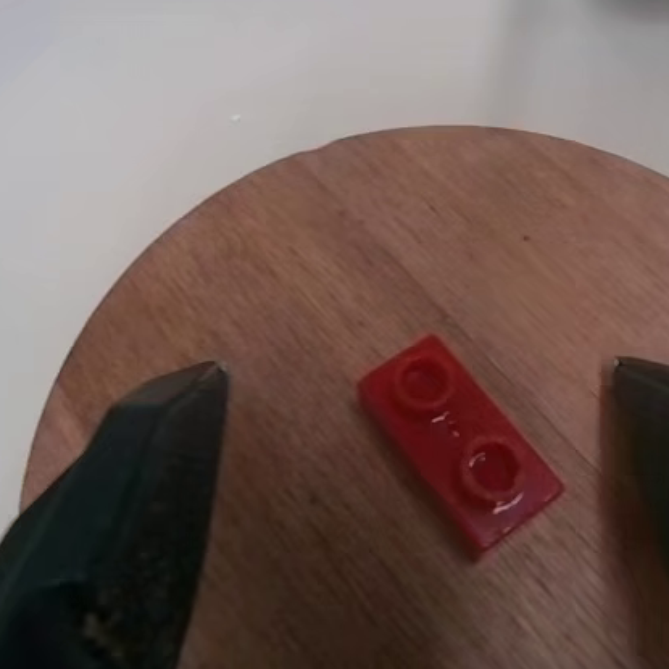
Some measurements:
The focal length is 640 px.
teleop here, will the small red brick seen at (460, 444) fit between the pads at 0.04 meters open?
Yep

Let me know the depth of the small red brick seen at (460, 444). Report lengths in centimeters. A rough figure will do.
10 centimeters

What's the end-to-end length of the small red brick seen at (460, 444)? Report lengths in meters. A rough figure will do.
0.03 meters

